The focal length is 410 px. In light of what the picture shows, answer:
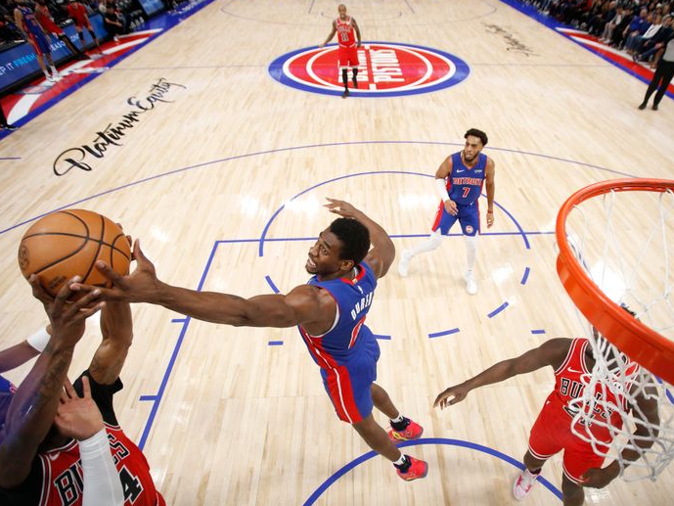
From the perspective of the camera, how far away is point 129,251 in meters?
1.95

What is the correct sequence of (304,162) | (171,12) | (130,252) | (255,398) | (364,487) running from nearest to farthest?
(130,252), (364,487), (255,398), (304,162), (171,12)

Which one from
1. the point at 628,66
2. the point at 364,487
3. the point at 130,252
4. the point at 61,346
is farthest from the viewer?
the point at 628,66

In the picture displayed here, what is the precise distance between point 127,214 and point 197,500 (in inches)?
165

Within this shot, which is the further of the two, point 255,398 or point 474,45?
point 474,45

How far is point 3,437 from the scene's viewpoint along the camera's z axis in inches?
58.2

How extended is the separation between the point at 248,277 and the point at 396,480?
2.67 m

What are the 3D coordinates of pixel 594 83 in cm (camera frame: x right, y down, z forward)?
(650, -427, 1013)

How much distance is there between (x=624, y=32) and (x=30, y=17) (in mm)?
16529

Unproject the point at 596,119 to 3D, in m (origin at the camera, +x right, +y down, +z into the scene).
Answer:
(5.38, -2.76, 8.32)

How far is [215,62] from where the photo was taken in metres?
11.6

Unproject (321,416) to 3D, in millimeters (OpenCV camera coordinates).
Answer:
(-126, 1344, 3381)

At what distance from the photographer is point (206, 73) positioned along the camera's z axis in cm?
1078

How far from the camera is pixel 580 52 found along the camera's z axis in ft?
40.7

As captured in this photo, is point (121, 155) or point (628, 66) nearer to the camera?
point (121, 155)

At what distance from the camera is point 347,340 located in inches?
91.5

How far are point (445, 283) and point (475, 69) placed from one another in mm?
8700

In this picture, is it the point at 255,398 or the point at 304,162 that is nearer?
the point at 255,398

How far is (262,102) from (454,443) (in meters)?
8.24

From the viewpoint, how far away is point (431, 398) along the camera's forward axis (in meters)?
3.48

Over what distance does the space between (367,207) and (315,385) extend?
2.92 m

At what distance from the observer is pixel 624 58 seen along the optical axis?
39.6 ft

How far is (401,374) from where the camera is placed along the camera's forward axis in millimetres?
3684
